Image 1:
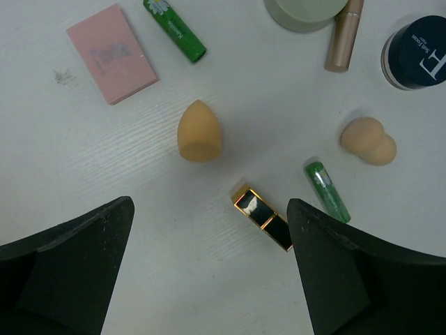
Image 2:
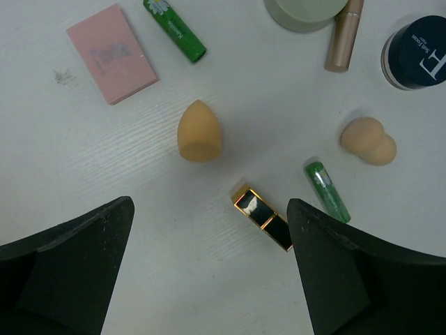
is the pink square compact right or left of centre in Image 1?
left

